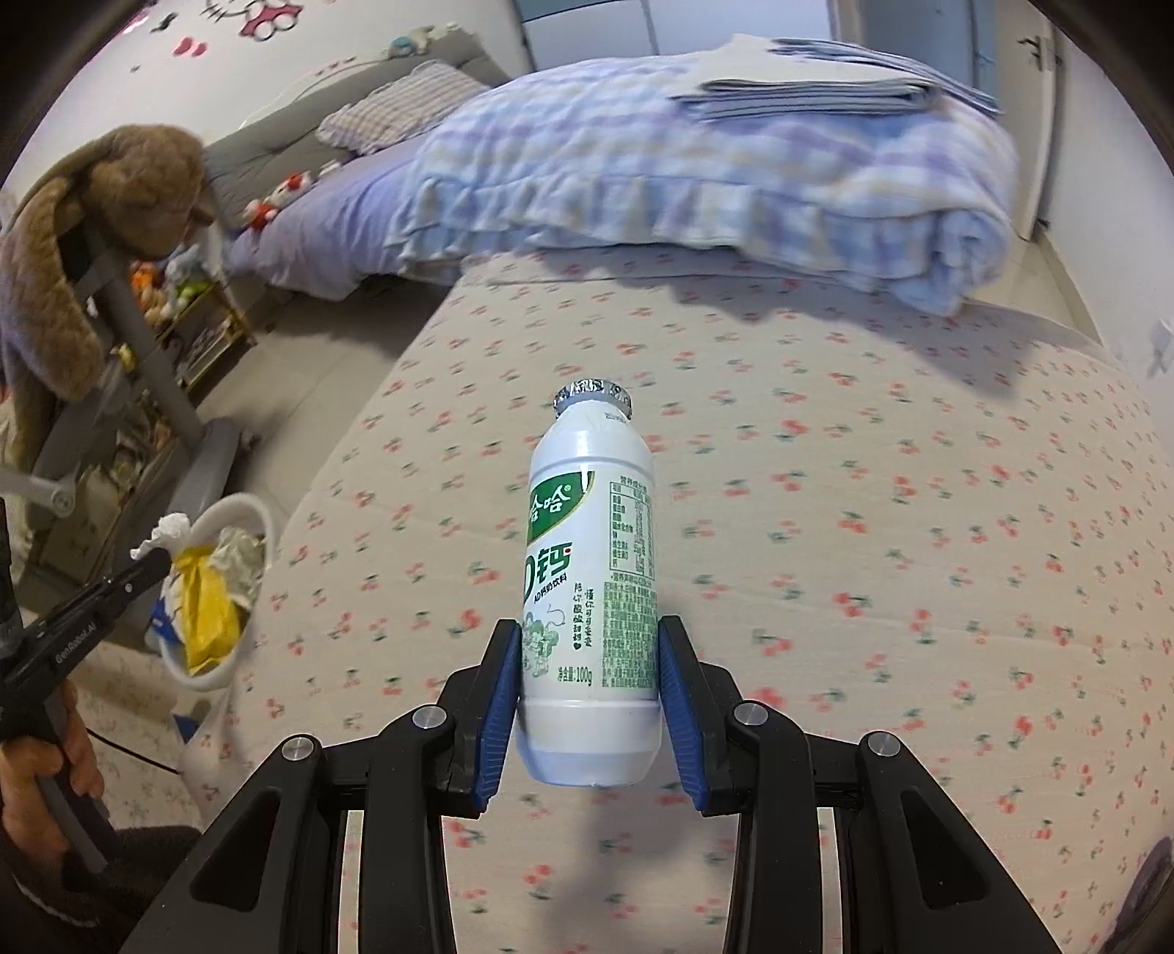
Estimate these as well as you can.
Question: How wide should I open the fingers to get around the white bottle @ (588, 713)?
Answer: about 33 mm

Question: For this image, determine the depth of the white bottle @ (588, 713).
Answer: about 94 mm

